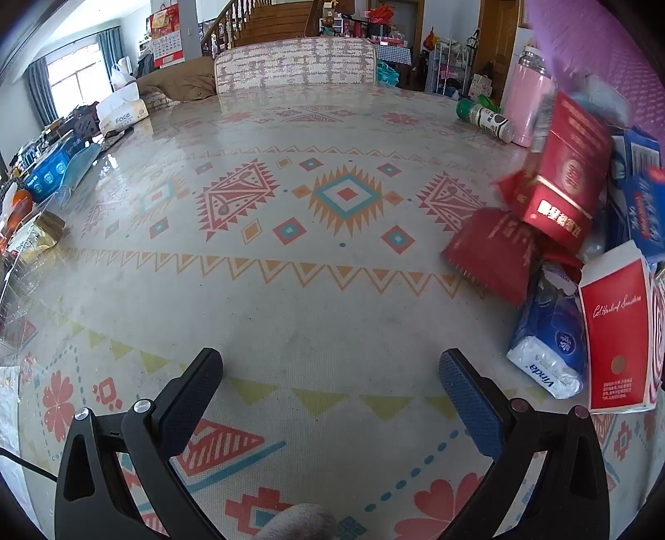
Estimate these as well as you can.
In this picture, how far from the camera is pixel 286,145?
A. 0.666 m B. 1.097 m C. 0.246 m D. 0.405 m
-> C. 0.246 m
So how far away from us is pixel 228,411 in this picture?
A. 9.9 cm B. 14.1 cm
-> A. 9.9 cm
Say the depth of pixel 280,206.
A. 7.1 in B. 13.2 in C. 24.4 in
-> A. 7.1 in
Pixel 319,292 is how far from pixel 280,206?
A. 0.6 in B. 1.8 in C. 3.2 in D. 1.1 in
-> C. 3.2 in
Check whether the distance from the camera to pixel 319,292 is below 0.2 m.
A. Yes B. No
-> A. Yes
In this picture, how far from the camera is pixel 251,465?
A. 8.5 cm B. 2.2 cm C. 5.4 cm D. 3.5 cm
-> A. 8.5 cm
